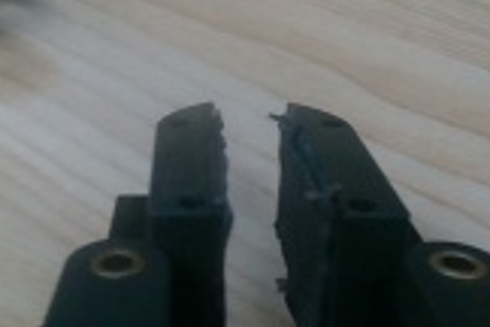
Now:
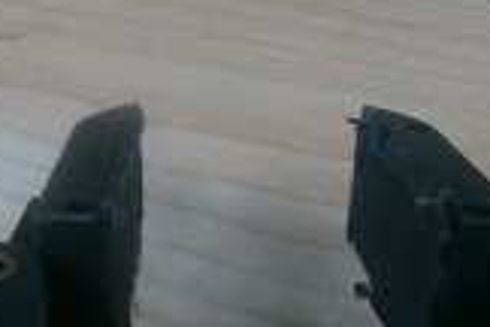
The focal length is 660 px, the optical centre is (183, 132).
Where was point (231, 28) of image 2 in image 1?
out of view
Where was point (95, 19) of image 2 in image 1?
out of view
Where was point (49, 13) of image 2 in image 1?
out of view
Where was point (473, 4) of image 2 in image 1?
out of view
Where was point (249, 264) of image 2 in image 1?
out of view
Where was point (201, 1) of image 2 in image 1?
out of view
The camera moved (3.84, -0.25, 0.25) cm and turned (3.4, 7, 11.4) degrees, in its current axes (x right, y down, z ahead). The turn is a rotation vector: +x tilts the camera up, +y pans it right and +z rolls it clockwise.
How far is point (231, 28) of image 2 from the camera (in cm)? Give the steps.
Match in image 1: out of view, so can't triangulate
Depth ~ 17.0 cm
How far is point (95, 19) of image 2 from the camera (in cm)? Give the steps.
Match in image 1: out of view, so can't triangulate
Depth ~ 17.5 cm
